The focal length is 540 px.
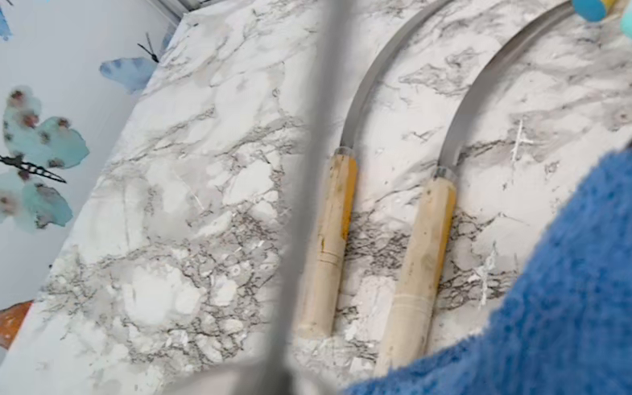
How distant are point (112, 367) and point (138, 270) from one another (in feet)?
0.277

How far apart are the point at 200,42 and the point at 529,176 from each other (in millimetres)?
487

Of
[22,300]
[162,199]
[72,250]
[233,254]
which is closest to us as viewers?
[233,254]

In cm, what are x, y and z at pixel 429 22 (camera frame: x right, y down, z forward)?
(9.5, -13.2, 44.6)

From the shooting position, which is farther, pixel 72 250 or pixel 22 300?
pixel 22 300

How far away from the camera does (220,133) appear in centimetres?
56.6

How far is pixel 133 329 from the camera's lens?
19.44 inches

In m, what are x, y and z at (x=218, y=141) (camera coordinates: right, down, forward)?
(-0.085, -0.046, 0.559)

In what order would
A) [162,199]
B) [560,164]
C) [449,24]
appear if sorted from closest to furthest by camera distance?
[560,164] < [449,24] < [162,199]

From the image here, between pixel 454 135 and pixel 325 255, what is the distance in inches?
4.42

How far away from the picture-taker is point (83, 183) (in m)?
0.730

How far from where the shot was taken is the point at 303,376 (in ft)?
0.226

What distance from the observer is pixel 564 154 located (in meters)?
0.300

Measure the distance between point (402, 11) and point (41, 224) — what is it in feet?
1.540

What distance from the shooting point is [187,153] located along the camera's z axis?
0.585 metres

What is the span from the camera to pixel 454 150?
1.144 ft

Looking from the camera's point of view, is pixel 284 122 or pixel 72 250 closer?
pixel 284 122

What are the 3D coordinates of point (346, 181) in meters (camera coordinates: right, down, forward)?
(0.025, -0.010, 0.392)

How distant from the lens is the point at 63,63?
721 millimetres

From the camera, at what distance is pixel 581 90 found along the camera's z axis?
315 millimetres

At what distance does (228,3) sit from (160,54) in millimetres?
138

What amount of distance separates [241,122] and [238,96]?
0.037 metres

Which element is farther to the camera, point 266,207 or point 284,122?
point 284,122
